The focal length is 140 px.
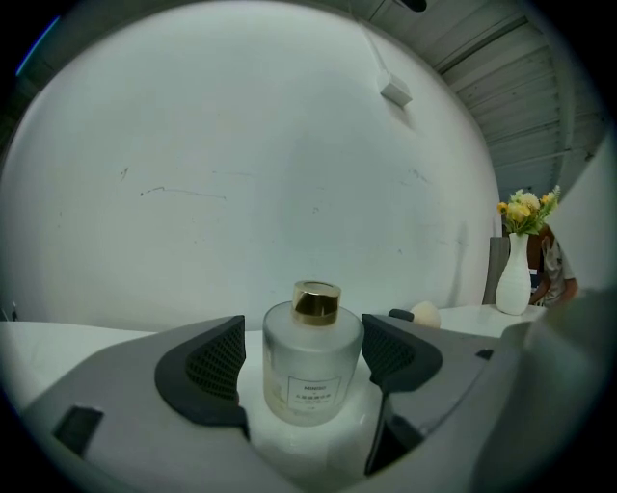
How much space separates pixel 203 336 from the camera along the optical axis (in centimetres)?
6.1

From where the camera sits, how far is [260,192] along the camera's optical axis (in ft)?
0.599

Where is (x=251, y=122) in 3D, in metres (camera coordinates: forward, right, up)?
(0.171, -0.087, 0.185)

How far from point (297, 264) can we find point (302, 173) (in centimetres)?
13.1

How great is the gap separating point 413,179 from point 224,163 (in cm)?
37.0

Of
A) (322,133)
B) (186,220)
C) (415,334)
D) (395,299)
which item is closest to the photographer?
(415,334)

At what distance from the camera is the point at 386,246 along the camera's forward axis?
24.9cm

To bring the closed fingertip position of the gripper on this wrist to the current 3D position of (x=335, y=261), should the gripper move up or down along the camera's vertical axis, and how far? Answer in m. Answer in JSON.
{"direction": "up", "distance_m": 0.029}

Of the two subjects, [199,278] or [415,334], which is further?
[199,278]

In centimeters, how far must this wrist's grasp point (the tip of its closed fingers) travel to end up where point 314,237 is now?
11.7

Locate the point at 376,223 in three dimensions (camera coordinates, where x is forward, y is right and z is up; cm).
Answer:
(24.0, 11.8, 3.8)

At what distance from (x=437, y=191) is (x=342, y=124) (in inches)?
12.40

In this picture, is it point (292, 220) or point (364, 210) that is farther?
point (364, 210)

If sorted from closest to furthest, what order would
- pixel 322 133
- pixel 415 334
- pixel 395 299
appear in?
1. pixel 415 334
2. pixel 322 133
3. pixel 395 299

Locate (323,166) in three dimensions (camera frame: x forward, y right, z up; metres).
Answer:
(0.208, 0.022, 0.123)

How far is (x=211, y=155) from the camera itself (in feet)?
0.523

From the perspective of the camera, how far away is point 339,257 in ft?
0.722

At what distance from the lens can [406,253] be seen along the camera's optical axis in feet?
0.880

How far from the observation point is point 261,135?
0.178 meters

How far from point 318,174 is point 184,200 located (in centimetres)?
19.2

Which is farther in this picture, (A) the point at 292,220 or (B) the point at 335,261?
(B) the point at 335,261

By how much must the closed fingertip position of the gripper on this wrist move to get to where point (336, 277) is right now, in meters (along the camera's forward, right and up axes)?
(0.110, 0.035, 0.003)

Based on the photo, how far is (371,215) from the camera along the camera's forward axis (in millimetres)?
237

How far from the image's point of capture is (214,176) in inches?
6.42

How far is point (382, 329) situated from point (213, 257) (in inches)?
7.65

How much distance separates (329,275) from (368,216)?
0.121m

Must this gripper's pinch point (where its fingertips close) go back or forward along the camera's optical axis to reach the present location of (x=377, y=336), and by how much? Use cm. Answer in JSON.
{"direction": "back", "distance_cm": 2.9}
